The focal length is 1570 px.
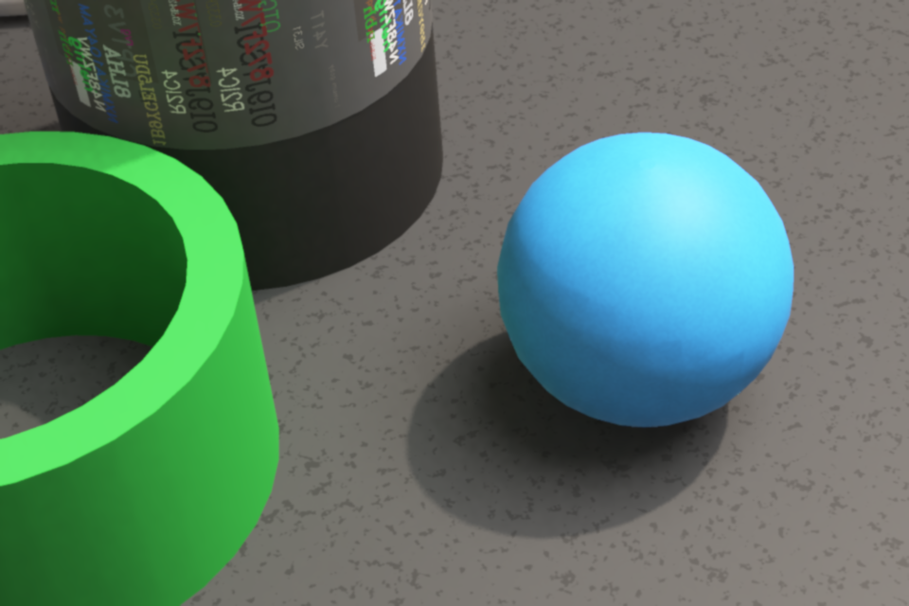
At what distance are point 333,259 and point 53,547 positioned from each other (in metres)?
0.110

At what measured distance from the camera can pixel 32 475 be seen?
9.85 inches

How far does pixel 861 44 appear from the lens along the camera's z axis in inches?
16.00

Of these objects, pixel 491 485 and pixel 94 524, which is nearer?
pixel 94 524

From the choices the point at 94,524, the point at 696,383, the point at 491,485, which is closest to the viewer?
the point at 94,524

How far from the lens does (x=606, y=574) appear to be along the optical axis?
289mm

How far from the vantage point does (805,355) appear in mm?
326

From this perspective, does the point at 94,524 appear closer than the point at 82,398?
Yes

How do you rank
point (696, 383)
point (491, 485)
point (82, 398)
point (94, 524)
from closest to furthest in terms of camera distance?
1. point (94, 524)
2. point (696, 383)
3. point (491, 485)
4. point (82, 398)

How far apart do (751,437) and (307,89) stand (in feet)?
0.372

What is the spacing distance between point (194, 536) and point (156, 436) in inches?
1.13

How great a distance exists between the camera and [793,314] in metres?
0.335

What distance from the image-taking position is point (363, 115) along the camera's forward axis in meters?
0.332

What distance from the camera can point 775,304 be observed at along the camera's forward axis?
28.7cm

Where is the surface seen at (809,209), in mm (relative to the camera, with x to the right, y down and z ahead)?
(81, -21, 360)

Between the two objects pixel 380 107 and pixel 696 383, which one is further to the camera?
pixel 380 107

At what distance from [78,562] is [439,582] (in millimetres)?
66

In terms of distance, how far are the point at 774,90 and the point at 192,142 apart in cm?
15.3

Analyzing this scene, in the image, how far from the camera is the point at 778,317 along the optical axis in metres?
0.289

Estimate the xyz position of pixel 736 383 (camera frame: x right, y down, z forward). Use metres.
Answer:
(0.052, 0.015, 0.290)

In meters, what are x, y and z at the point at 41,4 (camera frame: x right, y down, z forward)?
(-0.084, -0.060, 0.317)

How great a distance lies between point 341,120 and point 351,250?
0.116 ft

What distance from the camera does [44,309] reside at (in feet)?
1.108
